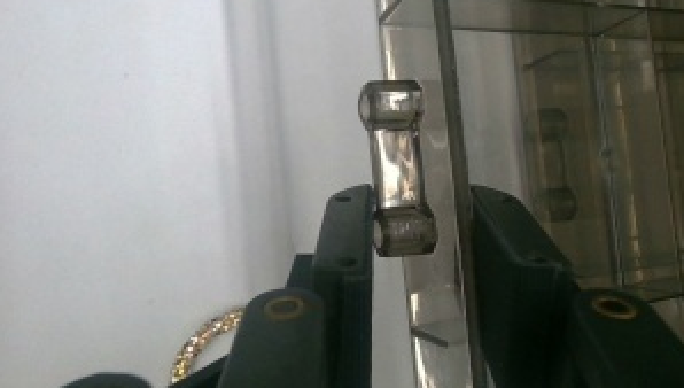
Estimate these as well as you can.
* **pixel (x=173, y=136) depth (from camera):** 145 mm.
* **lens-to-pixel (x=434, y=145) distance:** 90 mm.
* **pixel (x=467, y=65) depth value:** 170 mm.
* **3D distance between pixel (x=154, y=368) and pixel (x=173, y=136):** 64 mm.
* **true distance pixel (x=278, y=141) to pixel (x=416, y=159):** 71 mm.
